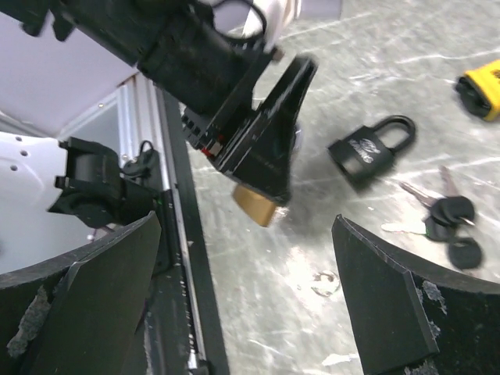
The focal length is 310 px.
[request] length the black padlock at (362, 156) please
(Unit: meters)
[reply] 0.091 meters
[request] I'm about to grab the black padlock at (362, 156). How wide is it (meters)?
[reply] 0.053 meters
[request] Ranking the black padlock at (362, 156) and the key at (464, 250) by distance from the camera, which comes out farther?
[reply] the black padlock
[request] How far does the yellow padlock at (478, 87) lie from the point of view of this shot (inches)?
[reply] 11.3 inches
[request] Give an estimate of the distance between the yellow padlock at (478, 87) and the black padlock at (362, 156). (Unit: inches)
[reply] 4.8 inches
